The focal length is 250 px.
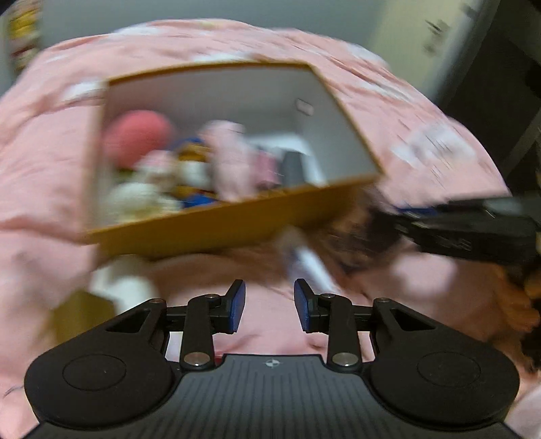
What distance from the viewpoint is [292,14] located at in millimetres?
1531

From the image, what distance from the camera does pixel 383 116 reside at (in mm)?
443

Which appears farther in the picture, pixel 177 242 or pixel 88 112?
pixel 88 112

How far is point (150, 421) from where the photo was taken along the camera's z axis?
0.122 ft

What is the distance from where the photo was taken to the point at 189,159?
0.257 m

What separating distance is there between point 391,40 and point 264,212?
2507 mm

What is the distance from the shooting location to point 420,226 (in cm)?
16.0

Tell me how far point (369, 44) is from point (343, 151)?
253.2 centimetres

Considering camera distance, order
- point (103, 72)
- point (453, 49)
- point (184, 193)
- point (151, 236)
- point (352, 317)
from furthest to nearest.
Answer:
point (453, 49) → point (103, 72) → point (184, 193) → point (151, 236) → point (352, 317)

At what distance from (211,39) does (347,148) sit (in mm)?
651

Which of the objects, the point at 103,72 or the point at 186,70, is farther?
the point at 103,72

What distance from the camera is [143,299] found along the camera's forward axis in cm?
19.7

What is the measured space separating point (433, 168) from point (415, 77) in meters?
2.106

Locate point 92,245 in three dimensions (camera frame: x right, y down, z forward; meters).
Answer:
(-0.175, 0.017, 0.201)

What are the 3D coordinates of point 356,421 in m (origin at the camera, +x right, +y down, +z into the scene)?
(0.018, 0.041, 0.040)

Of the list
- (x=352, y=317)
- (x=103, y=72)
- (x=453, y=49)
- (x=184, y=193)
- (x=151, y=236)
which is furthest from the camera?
(x=453, y=49)

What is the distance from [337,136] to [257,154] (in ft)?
0.365

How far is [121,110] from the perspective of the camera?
0.263m

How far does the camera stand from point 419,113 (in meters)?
0.550

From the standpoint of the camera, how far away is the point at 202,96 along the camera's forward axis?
30.2 cm

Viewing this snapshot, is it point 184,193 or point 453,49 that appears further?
point 453,49

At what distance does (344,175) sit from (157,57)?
0.492m

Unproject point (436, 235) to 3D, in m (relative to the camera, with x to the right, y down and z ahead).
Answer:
(0.114, 0.005, 0.151)
